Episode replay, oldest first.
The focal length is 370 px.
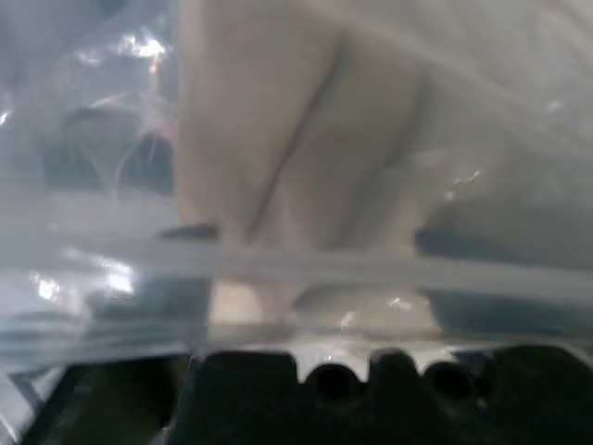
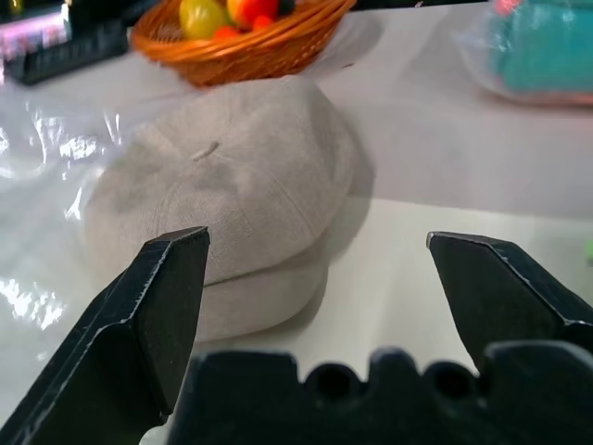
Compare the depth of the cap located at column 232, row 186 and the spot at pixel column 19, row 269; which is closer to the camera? cap located at column 232, row 186
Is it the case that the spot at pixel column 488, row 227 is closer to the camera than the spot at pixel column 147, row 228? no
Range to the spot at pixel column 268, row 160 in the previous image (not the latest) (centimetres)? 13.9
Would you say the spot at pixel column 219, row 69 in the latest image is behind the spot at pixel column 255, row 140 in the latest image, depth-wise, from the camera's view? yes
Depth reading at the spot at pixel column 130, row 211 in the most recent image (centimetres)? 18.8
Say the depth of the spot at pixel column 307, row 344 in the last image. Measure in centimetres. 19.2
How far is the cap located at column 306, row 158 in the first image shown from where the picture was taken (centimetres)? 13.5
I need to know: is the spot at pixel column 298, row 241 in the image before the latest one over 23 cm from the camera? no
